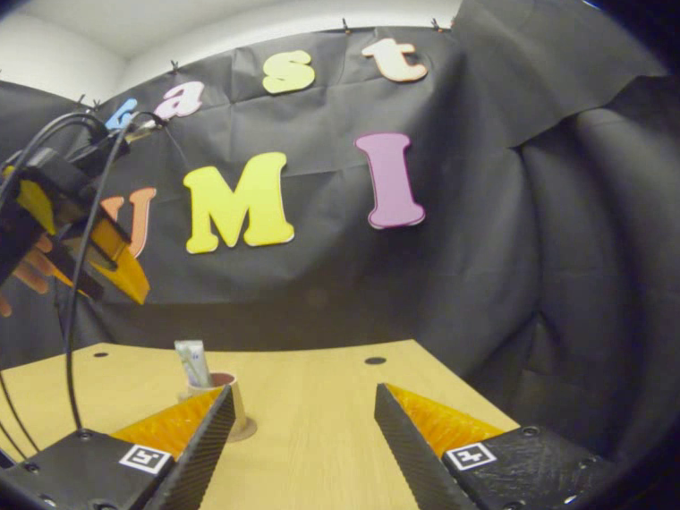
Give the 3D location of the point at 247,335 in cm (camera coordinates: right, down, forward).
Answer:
(-26.9, 26.9, 78.7)

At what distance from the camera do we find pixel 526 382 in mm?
686

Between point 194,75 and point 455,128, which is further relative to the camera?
point 194,75

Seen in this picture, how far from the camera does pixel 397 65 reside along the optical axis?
0.797 m

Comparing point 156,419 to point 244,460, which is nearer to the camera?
point 156,419

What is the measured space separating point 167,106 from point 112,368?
1.130 metres

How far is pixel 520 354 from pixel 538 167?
0.622m

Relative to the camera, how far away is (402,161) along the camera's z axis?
74.1 cm

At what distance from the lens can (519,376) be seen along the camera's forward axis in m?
0.706

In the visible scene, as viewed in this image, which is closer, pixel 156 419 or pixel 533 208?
pixel 156 419

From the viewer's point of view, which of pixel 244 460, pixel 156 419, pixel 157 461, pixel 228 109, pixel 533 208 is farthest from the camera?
pixel 228 109

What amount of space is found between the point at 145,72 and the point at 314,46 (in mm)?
940

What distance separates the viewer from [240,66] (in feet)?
2.816

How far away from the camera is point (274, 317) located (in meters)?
0.780

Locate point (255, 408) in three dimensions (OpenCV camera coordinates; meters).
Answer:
(-0.139, 0.304, 0.419)

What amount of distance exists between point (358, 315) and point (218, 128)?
2.727 ft

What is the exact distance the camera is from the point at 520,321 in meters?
0.703

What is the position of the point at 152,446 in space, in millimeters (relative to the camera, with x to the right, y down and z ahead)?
(-67, 82, 67)

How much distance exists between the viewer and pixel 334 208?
76.0 cm

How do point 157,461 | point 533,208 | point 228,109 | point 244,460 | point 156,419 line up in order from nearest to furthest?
point 157,461 < point 156,419 < point 244,460 < point 533,208 < point 228,109

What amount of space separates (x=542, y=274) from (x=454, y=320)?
0.315 meters

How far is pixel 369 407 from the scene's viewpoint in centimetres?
41.1

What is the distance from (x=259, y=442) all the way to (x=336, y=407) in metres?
0.153
